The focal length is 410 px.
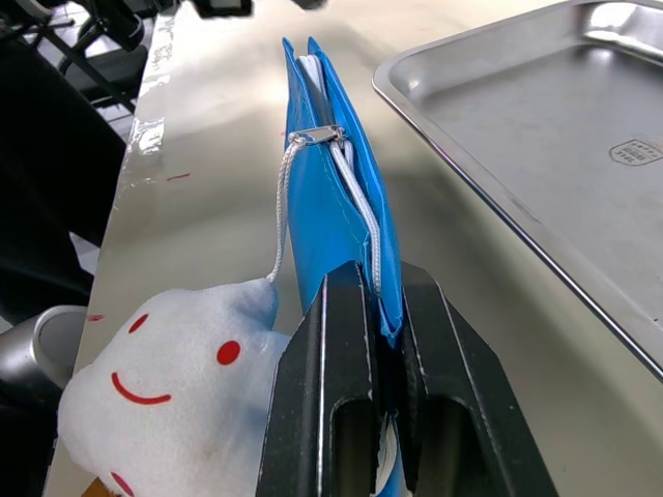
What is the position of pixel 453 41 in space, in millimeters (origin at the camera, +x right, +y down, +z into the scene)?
(90, -144, 284)

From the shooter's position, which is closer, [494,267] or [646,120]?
[494,267]

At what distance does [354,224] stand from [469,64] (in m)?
0.250

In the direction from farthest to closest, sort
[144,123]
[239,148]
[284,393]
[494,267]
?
1. [144,123]
2. [239,148]
3. [494,267]
4. [284,393]

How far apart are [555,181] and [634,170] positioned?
0.126 feet

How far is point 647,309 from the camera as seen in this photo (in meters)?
0.138

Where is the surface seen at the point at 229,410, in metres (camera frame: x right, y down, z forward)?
(-0.024, 0.042, 0.101)

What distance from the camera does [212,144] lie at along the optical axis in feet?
0.982

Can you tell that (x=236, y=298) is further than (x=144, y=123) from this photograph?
No

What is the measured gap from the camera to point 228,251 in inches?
8.28

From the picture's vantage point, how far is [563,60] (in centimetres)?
28.5

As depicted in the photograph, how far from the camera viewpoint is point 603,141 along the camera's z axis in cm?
21.3

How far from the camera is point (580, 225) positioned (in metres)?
0.172

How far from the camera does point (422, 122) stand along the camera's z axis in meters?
0.220

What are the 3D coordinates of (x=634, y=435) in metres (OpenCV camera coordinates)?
(0.091, 0.056, 0.116)

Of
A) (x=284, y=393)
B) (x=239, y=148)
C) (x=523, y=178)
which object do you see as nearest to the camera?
(x=284, y=393)

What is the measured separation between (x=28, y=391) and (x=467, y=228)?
1.116 ft

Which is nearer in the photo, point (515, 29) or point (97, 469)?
point (97, 469)

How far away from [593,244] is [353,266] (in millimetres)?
128

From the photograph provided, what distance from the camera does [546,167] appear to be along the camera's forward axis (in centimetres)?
20.4

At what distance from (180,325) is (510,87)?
259 millimetres

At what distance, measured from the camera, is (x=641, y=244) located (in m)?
0.161

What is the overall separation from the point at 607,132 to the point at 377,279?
214mm
